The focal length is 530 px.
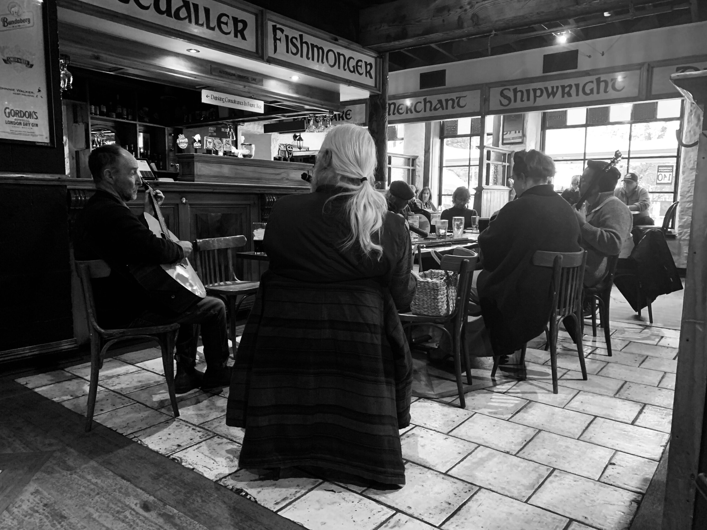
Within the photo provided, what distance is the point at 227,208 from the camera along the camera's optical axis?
4575mm

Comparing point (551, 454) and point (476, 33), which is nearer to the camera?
point (551, 454)

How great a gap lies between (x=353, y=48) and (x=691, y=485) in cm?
528

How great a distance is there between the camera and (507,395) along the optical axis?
303cm

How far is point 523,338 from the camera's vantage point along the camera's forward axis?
3043 mm

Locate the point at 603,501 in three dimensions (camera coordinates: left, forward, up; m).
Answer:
(-0.92, 1.94, -0.87)

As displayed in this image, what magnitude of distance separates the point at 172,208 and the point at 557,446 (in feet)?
10.4

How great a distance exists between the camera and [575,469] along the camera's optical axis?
218 cm

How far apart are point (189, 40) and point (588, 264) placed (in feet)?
11.4

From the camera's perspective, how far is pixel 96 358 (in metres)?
2.49

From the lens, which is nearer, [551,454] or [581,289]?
[551,454]

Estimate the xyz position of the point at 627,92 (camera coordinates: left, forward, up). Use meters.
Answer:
(-3.68, 7.10, 2.32)

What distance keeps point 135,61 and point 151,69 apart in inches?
6.6

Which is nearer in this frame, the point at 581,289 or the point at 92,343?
the point at 92,343

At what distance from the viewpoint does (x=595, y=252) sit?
3705mm

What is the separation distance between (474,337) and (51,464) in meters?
2.27

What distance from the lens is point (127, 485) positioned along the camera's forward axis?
79.2 inches

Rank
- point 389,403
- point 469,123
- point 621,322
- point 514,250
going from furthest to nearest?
point 469,123
point 621,322
point 514,250
point 389,403

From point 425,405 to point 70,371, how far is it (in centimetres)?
224

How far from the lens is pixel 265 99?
6.89 m

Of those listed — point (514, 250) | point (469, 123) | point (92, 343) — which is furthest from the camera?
point (469, 123)

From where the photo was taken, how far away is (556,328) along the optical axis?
3.03 metres

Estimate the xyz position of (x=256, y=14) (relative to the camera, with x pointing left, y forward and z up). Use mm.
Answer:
(849, 4649, 2199)
